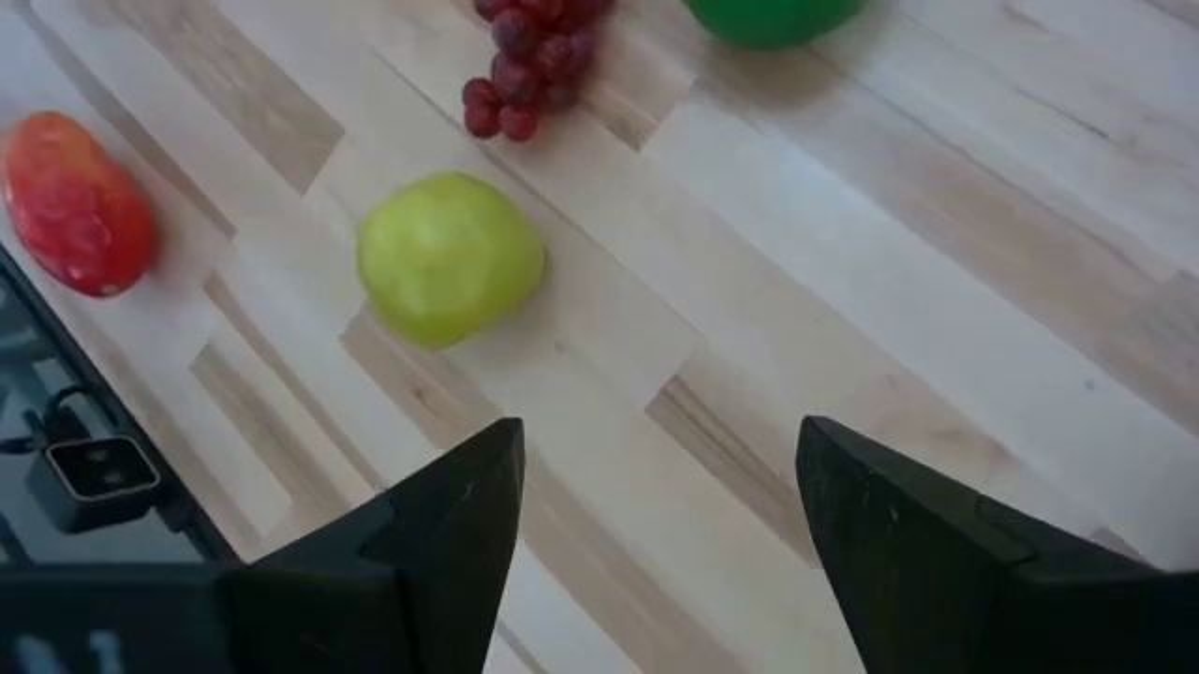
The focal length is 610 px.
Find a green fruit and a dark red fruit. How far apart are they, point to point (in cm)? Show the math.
Green fruit: pixel (452, 255), depth ≈ 24.3 cm
Dark red fruit: pixel (514, 27), depth ≈ 25.1 cm
Difference in the image plane ≈ 9.9 cm
Depth difference = 25.1 - 24.3 = 0.8 cm
Total distance = sqrt(difference in the image plane^2 + depth difference^2) = sqrt(9.9^2 + 0.8^2) = 9.9 cm
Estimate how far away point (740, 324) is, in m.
0.268
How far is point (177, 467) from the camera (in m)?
0.379
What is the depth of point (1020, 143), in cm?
23.4
